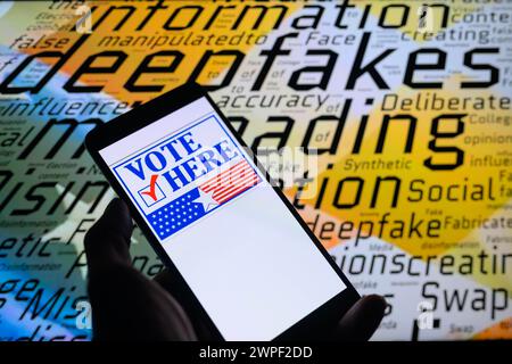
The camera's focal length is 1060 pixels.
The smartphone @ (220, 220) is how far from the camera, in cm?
49.6

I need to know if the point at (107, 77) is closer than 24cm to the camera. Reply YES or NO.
NO.

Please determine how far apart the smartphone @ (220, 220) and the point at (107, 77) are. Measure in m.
0.145

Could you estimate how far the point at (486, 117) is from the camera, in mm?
566

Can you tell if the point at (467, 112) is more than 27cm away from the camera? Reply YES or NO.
YES.

